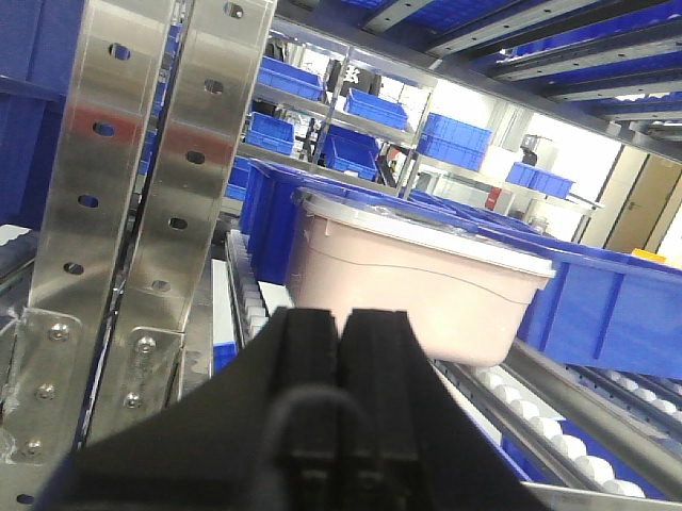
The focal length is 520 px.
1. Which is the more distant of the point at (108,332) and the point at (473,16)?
The point at (473,16).
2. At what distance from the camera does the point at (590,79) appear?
107.8 centimeters.
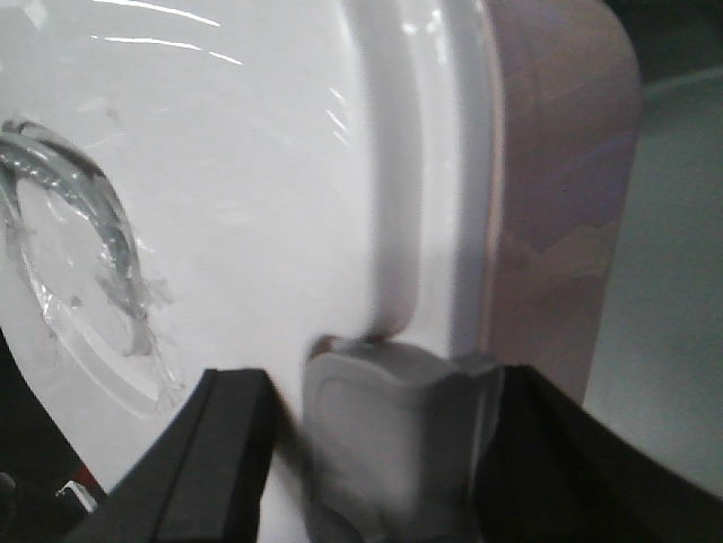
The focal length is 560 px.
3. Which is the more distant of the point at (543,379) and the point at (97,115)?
The point at (97,115).
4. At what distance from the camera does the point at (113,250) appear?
15.5 centimeters.
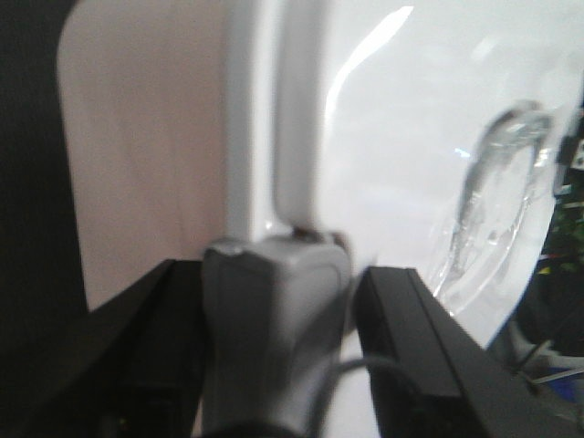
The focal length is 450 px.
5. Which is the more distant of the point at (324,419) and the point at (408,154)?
The point at (324,419).
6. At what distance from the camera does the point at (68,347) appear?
7.3 centimeters.
